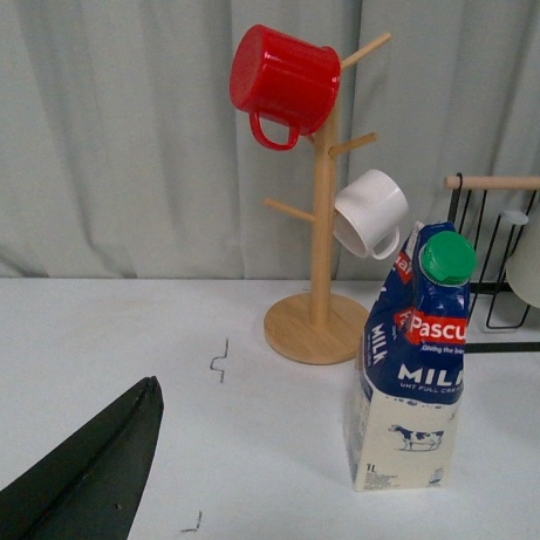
To reach the red mug, the hand has to go left.
The Euclidean distance from the gripper fingertips to the wooden mug tree is 17 inches.
The approach-axis offset between the TCP and the red mug is 12 inches.
Relative to the jaws, the side-to-side position of the cup near <370, 206> is 2 inches right.
Projected onto the approach axis, the distance from the fingertips to the cup near <370, 206> comes to 14 inches.
